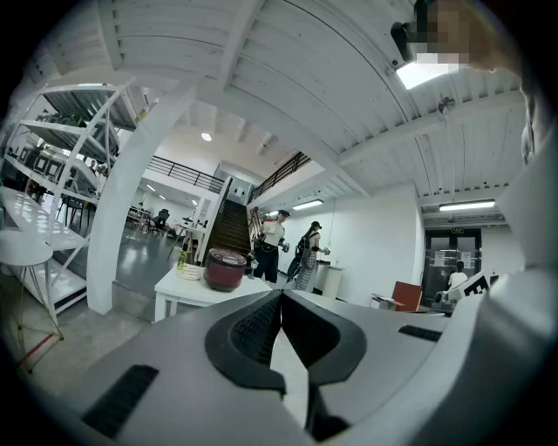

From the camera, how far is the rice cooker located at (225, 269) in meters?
The rice cooker located at (225, 269) is at a depth of 0.70 metres.

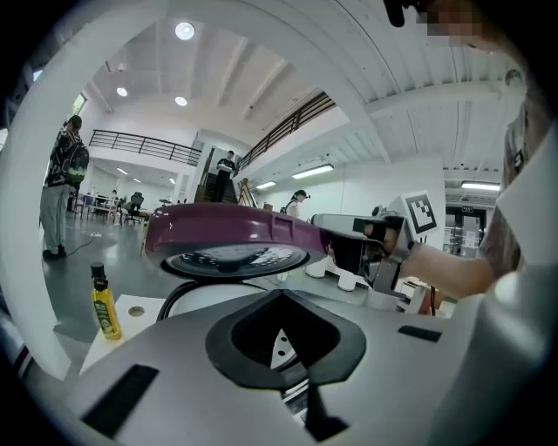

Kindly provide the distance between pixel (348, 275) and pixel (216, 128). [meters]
As the crow flies, pixel (348, 275) to pixel (216, 128) is 7.84 metres.

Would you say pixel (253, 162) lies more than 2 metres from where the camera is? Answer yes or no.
Yes.

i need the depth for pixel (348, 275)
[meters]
The distance from the camera to pixel (348, 275) is 2.01 metres.

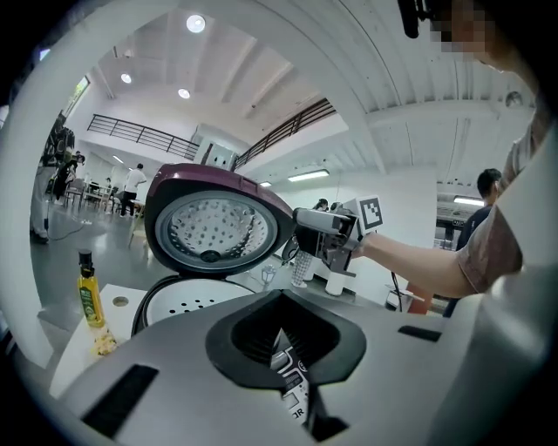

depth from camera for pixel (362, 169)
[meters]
Pixel (362, 169) appears at a camera distance of 2.44 metres.

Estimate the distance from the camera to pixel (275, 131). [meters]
From where the picture was taken, pixel (275, 131) is about 3.44 metres away.

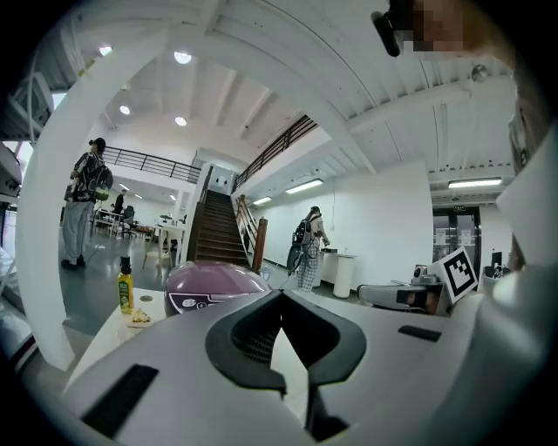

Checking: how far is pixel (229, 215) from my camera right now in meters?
The photo places pixel (229, 215) at a depth of 4.69 metres.

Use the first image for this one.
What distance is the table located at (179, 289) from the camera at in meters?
The z-distance from the camera to the table located at (179, 289) is 0.58 metres.

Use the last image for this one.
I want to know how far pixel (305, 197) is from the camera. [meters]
The camera is separated from pixel (305, 197) by 3.74 metres.

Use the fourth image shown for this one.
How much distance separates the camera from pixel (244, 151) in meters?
The camera sees pixel (244, 151) at a depth of 6.74 metres.

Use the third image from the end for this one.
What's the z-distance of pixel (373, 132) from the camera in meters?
Pixel (373, 132) appears at a camera distance of 1.38 metres.

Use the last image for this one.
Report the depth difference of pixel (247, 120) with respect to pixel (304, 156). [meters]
The offset in depth of pixel (247, 120) relative to pixel (304, 156) is 3.00 metres.

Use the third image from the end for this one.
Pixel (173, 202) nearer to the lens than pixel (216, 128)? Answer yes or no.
Yes.

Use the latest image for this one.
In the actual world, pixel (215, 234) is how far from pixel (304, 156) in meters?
Measured point to point, pixel (215, 234) and pixel (304, 156) are 2.92 metres apart.

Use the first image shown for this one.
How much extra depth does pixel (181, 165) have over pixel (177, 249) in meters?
Measured from the camera, pixel (181, 165) sits behind pixel (177, 249) by 3.37 metres.

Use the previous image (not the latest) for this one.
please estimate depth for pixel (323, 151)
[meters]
Pixel (323, 151) has a depth from the camera of 2.30 metres.

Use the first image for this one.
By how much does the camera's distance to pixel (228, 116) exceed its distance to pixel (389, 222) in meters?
Along the depth axis, pixel (228, 116) lies beyond pixel (389, 222) by 2.96 metres.

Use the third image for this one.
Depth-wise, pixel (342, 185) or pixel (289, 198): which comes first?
Out of pixel (342, 185) and pixel (289, 198), closest to the camera is pixel (342, 185).

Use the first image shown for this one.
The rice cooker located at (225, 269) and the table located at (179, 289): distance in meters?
distance from the rice cooker located at (225, 269) to the table located at (179, 289) is roughly 0.29 metres

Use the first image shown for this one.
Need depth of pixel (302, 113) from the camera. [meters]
The estimated depth of pixel (302, 113) from the camera is 1.46 metres.

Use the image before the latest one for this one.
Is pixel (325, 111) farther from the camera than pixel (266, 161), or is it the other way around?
Depth comparison of pixel (325, 111) and pixel (266, 161): the farther is pixel (266, 161).

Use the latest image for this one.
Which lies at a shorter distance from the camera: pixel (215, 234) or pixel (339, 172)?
Of pixel (215, 234) and pixel (339, 172), the shallower in depth is pixel (339, 172).

